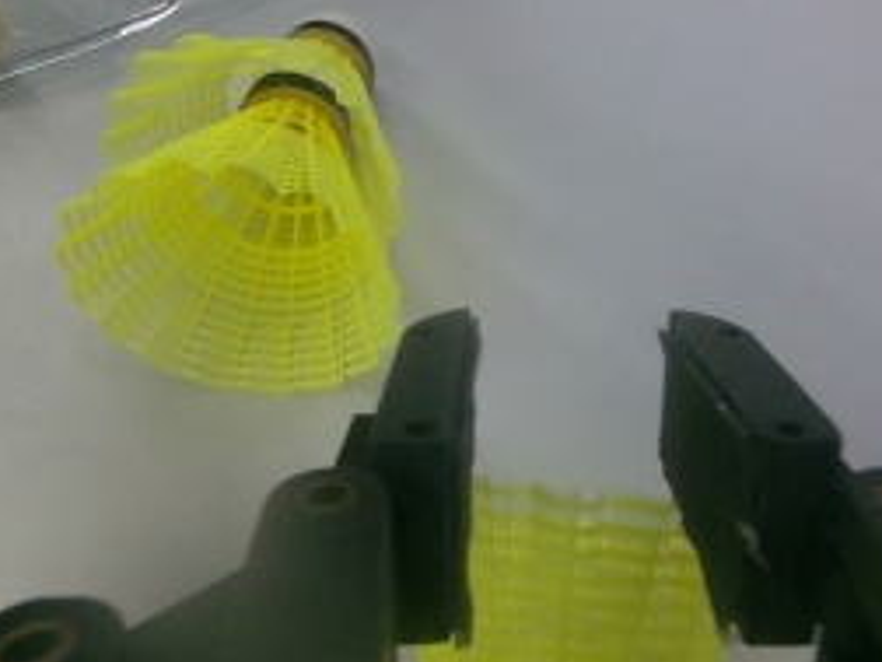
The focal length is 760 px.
Let's figure out how wide the yellow shuttlecock @ (232, 222) is. No need to be exact. Reply in plain English.
Answer:
0.06 metres
